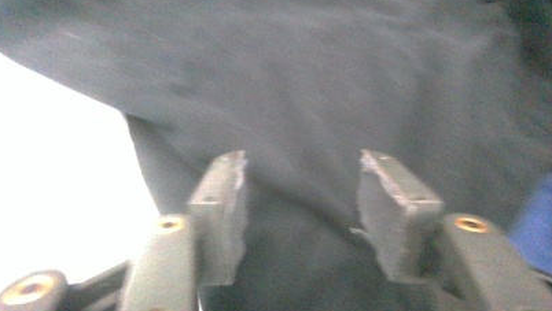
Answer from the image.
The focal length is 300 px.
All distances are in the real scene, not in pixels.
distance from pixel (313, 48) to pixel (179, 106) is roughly 10.2 cm
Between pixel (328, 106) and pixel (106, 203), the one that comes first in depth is pixel (106, 203).
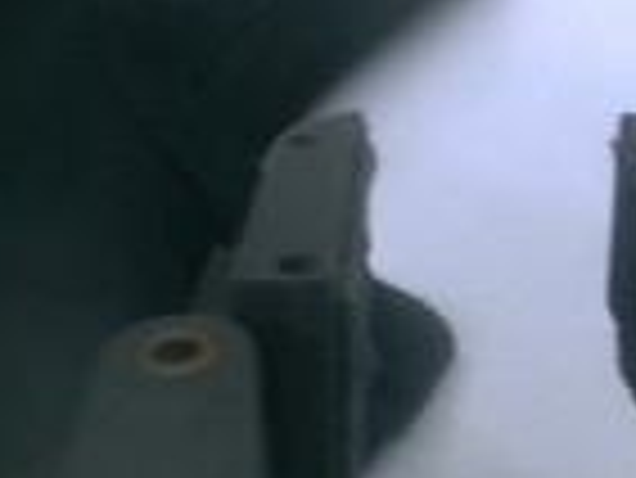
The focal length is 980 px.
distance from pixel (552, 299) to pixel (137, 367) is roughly 11.1 cm
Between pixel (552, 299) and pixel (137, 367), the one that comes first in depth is pixel (137, 367).
